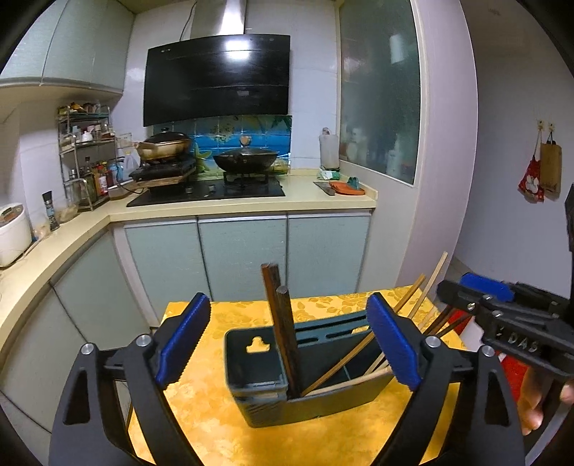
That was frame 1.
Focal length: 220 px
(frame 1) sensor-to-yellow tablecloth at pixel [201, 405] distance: 10 in.
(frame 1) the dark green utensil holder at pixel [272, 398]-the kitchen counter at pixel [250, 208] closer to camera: The dark green utensil holder.
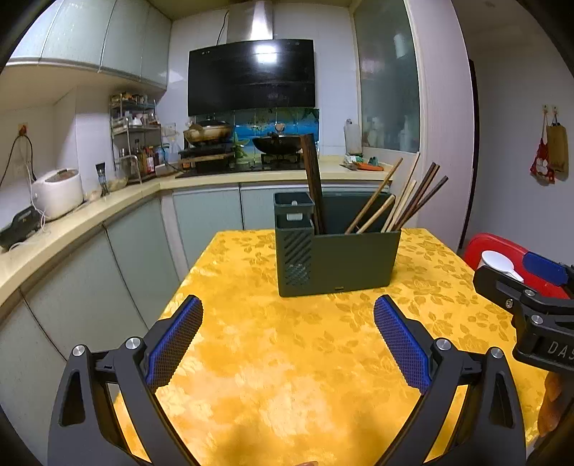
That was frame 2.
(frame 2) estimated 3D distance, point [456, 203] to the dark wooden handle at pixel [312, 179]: 34 in.
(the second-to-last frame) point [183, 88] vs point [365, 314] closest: Point [365, 314].
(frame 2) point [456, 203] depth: 31 in.
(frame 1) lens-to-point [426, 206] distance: 26 in.
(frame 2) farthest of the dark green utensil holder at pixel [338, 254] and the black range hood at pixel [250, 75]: The black range hood.
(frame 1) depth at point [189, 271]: 37 in.
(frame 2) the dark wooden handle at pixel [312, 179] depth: 13 in.
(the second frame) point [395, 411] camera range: 7 in.
